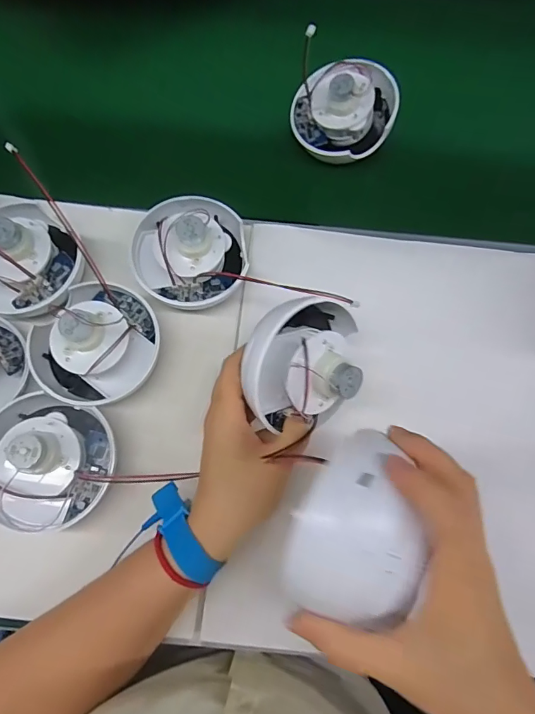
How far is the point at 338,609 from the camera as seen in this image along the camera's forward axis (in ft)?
0.752

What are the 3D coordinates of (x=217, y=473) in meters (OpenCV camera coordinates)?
(-0.034, 0.079, 0.299)

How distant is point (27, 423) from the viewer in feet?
1.115

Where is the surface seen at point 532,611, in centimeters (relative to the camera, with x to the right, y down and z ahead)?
(25.5, 24.4, 42.0)

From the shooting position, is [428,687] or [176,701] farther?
[176,701]

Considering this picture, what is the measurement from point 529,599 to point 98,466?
0.425 m

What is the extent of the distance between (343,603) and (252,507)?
0.284 ft

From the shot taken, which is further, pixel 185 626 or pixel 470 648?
pixel 185 626

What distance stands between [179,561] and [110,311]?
0.206 metres

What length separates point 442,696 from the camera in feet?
0.707

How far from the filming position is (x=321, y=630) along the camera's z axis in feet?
0.750

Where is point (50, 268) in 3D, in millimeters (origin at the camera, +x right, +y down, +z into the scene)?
(-191, -78, 385)

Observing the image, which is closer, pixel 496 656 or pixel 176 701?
pixel 496 656

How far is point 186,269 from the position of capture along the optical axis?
382mm

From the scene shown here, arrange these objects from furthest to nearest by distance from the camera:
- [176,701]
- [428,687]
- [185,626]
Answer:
[185,626]
[176,701]
[428,687]

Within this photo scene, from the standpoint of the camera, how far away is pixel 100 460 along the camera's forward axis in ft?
1.158

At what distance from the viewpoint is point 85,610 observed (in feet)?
0.986

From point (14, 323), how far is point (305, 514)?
333 millimetres

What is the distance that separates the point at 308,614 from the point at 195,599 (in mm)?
160

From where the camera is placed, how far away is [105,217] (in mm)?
436

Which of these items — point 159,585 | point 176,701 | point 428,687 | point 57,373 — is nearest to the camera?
point 428,687

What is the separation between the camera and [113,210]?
44.1cm

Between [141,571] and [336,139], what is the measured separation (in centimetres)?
44.1
